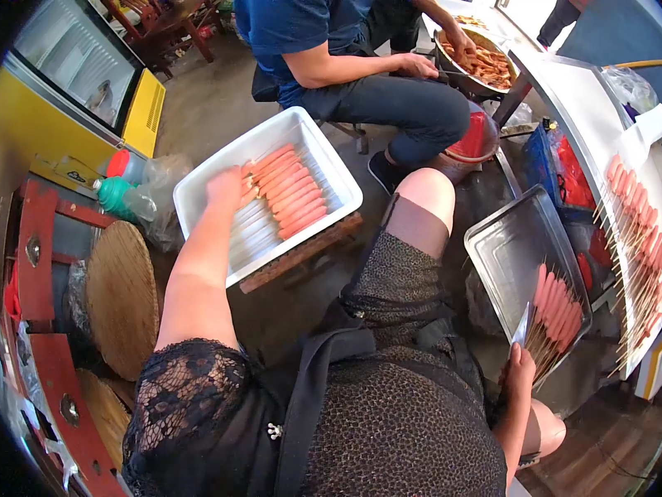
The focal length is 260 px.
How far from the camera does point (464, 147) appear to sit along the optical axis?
63.1 cm

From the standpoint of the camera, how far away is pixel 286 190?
1.846 feet

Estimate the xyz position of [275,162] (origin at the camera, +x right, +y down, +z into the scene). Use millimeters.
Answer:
(-136, -205, 577)

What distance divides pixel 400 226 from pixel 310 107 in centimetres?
38.5

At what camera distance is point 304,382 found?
0.195m

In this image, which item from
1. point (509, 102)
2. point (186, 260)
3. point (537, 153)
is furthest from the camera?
point (537, 153)

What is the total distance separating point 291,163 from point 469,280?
1.951 ft

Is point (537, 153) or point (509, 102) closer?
point (509, 102)

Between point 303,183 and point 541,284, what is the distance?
0.663 metres

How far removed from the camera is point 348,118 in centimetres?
58.9

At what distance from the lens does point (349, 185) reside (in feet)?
1.517

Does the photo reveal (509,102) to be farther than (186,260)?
Yes

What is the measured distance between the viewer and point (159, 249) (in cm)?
82.9

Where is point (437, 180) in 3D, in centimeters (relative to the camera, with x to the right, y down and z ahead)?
(17.7, -11.4, 39.0)

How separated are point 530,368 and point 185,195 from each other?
31.63 inches

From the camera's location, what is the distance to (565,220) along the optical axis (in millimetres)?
760

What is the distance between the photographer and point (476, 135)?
2.001 ft

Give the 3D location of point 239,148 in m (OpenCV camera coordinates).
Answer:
(-0.205, -0.216, 0.505)

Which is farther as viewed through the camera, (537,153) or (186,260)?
(537,153)

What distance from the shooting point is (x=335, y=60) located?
41.9cm

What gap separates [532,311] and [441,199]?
44.3 centimetres

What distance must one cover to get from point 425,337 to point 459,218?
0.633 metres

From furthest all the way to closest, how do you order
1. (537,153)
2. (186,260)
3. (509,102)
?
(537,153), (509,102), (186,260)
